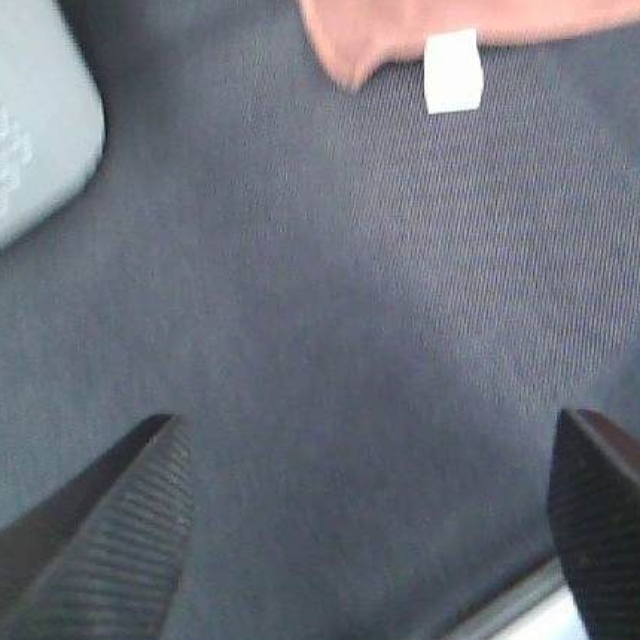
(1) In the end effector's frame, what displacement reaches the rust-brown towel at x=374, y=2? Use a full sentence.
Solution: The hand-frame displacement from the fingertips to the rust-brown towel at x=374, y=2 is 0.007 m right, 0.067 m up and 0.296 m forward.
